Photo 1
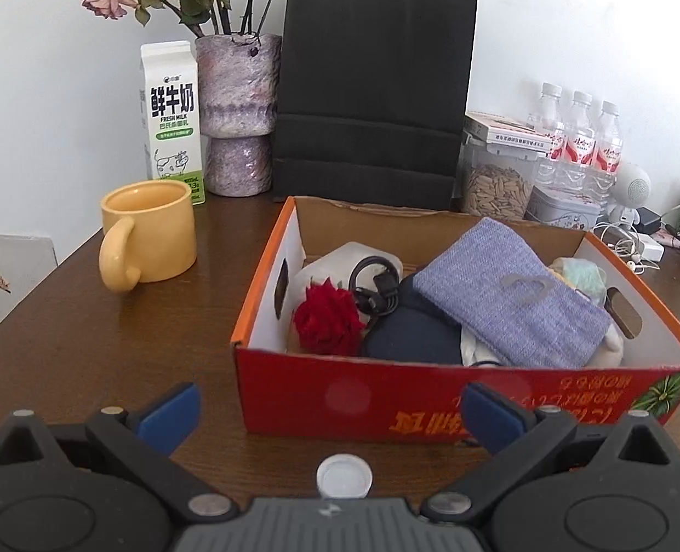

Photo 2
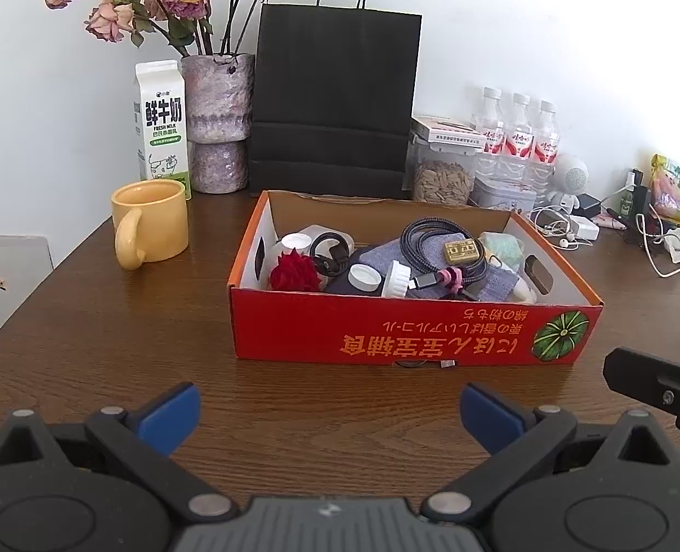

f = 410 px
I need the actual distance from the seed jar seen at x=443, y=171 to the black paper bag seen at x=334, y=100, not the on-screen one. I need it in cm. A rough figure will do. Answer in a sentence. The segment joining the seed jar seen at x=443, y=171 and the black paper bag seen at x=334, y=100 has a length of 21 centimeters.
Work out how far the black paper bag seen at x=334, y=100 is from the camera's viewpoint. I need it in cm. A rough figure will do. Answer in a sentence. In this image, the depth of the black paper bag seen at x=334, y=100 is roughly 61 centimeters.
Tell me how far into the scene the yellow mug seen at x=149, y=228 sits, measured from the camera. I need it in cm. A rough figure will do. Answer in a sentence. The camera is separated from the yellow mug seen at x=149, y=228 by 44 centimeters.
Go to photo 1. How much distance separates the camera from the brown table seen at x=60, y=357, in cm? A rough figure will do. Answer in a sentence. The brown table seen at x=60, y=357 appears at a camera distance of 27 centimeters.
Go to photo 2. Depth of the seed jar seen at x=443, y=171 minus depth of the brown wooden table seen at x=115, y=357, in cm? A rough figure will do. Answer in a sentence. Subtracting the depth of the brown wooden table seen at x=115, y=357 from that of the seed jar seen at x=443, y=171 gives 34 centimeters.
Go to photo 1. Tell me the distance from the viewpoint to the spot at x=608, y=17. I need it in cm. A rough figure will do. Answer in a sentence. The spot at x=608, y=17 lies at roughly 49 centimeters from the camera.
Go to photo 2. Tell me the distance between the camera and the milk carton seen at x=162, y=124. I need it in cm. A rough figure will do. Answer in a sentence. From the lens, the milk carton seen at x=162, y=124 is about 56 centimeters away.
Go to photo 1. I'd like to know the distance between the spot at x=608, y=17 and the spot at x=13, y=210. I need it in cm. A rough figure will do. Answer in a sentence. The distance of the spot at x=608, y=17 from the spot at x=13, y=210 is about 130 centimeters.
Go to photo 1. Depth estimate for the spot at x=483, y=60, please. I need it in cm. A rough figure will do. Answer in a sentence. The spot at x=483, y=60 sits 56 centimeters from the camera.
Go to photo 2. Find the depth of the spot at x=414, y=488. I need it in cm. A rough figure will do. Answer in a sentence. The range from the camera to the spot at x=414, y=488 is 24 centimeters.
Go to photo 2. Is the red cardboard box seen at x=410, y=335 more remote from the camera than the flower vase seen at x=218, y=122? No.
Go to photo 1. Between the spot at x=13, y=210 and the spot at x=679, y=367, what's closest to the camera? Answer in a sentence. Comparing the spot at x=13, y=210 with the spot at x=679, y=367, the nearer to the camera is the spot at x=679, y=367.
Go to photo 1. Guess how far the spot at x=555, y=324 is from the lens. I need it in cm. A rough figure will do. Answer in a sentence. In camera coordinates, the spot at x=555, y=324 has a depth of 27 centimeters.
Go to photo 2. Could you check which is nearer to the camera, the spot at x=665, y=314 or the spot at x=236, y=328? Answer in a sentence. Out of the spot at x=665, y=314 and the spot at x=236, y=328, closest to the camera is the spot at x=236, y=328.
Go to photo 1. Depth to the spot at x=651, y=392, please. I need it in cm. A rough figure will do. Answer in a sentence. The camera depth at the spot at x=651, y=392 is 21 centimeters.
